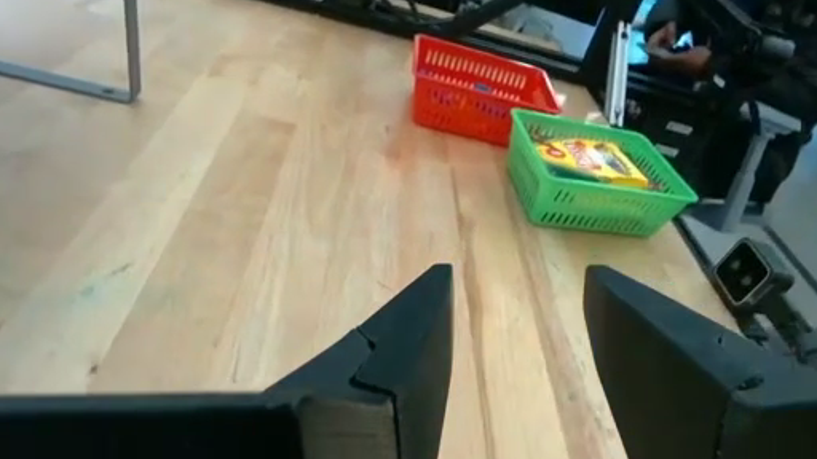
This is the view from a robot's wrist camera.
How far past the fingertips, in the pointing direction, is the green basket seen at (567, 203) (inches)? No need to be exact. 12 inches
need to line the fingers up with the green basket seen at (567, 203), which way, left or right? right
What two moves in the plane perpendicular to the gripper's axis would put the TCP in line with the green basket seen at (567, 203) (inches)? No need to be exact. 3 inches right, 4 inches down
